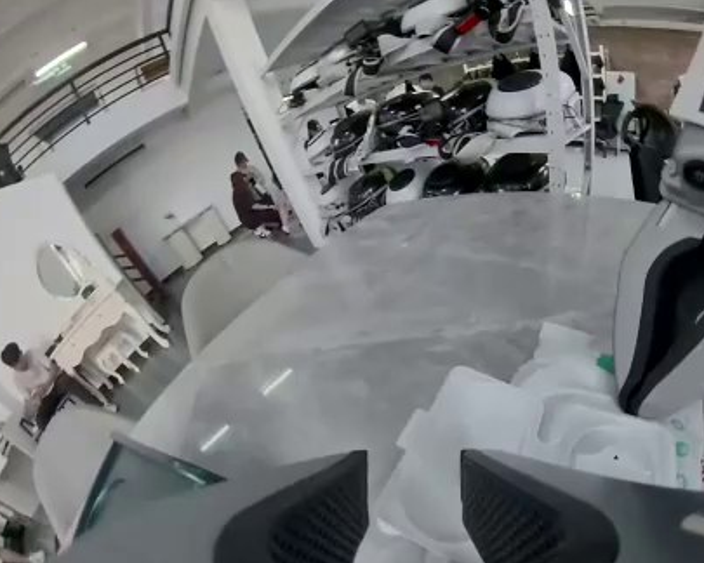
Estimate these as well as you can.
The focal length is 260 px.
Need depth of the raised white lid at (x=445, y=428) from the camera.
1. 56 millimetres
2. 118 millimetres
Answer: 2. 118 millimetres
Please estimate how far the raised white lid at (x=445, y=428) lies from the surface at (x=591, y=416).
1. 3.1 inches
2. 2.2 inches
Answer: 1. 3.1 inches
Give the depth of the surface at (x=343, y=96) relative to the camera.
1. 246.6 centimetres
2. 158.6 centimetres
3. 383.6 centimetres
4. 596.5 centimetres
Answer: 2. 158.6 centimetres
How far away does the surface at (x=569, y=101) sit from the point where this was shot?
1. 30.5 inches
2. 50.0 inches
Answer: 1. 30.5 inches
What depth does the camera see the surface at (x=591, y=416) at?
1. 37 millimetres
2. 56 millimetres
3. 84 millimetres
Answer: 3. 84 millimetres
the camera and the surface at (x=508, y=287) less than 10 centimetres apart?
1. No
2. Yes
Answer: 1. No
